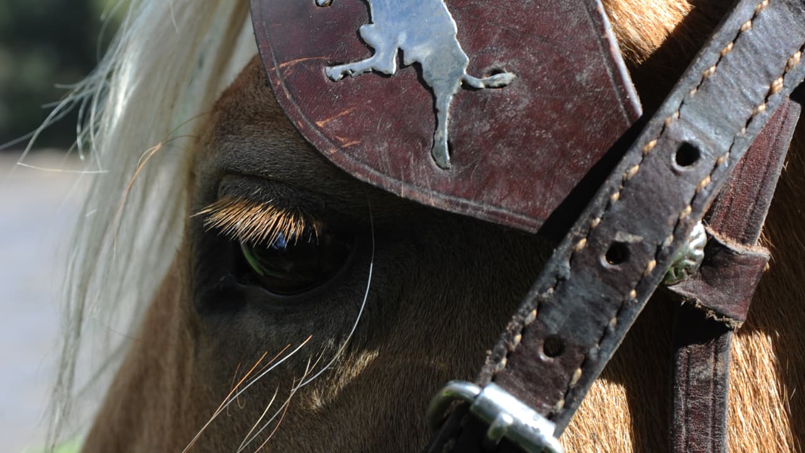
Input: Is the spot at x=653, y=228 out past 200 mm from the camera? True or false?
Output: True
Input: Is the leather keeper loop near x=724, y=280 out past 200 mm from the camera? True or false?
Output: True
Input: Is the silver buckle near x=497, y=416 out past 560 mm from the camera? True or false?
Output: False
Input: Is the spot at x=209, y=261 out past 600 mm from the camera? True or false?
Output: False
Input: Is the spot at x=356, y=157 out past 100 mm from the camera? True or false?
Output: True
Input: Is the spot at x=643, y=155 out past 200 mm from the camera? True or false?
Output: True
